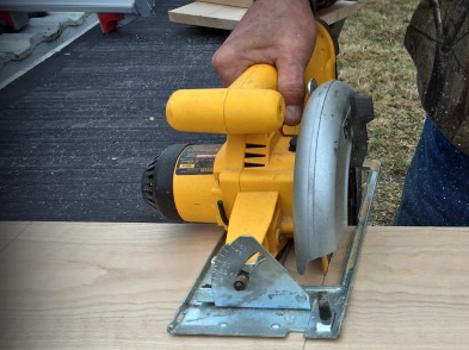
Does a 20in opening suffice to grasp the dewalt circular saw at pixel (269, 197) across its width? Answer yes or no.
Yes

how long is the circular saw blade guard actually, not in the image
Give it in inches. Just the number.
6.9

If I'm looking through this camera, how far away is the dewalt circular saw at pixel (269, 197), in inches? Just the number.
36.9

